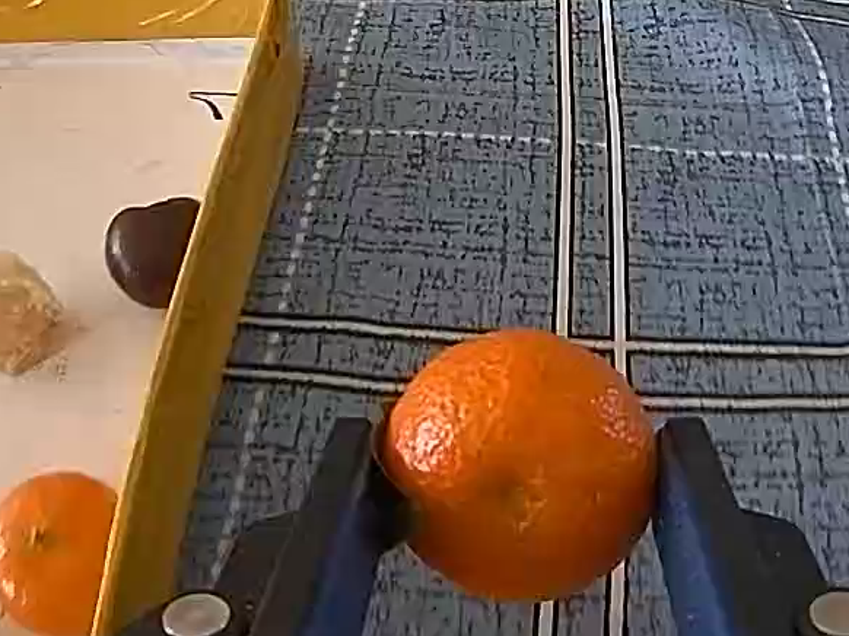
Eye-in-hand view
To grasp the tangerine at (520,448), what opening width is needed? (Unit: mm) 33 mm
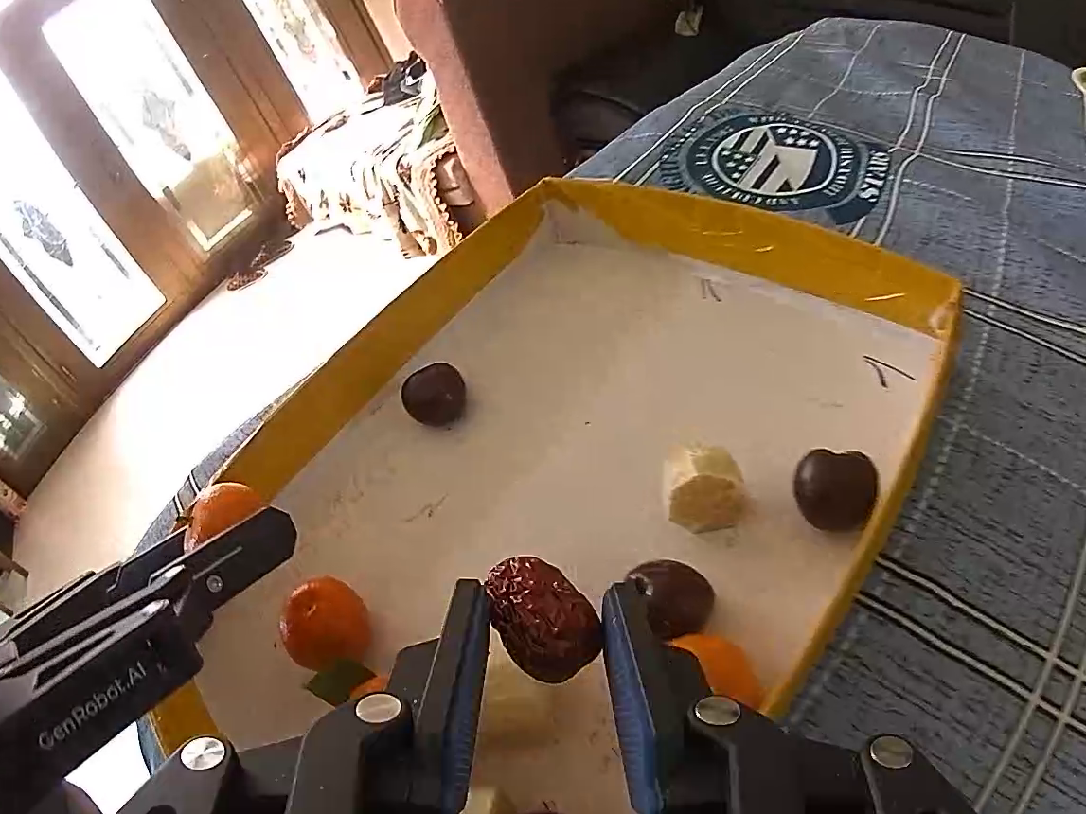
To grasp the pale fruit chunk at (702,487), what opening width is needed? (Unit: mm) 26 mm
